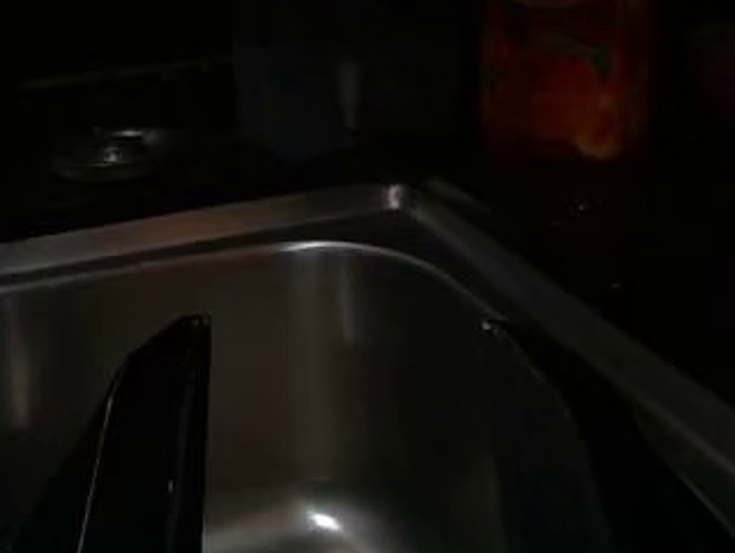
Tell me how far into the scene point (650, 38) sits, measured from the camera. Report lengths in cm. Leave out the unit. 47.2
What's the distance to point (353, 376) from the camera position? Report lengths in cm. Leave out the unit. 49.6
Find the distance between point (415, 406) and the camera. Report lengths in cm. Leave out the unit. 47.7
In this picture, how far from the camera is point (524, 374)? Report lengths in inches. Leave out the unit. 4.0
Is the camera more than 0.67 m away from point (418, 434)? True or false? false
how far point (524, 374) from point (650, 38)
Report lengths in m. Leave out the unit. 0.413
